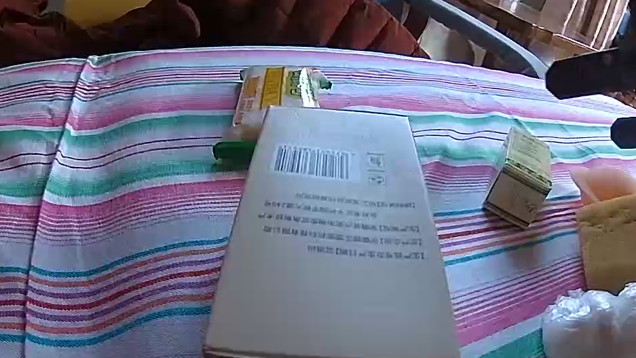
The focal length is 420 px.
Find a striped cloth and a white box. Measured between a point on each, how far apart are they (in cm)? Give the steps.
Striped cloth: at (83, 236), depth ~ 15.1 cm
White box: at (332, 325), depth ~ 8.0 cm
Offset in the image plane ~ 10.1 cm
Depth offset = 15.1 - 8.0 = 7.1 cm
Straight-line distance = sqrt(offset in the image plane**2 + depth offset**2) = sqrt(10.1**2 + 7.1**2) = 12.3 cm
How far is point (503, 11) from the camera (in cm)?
81.5
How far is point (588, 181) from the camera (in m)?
0.24
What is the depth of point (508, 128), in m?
0.32
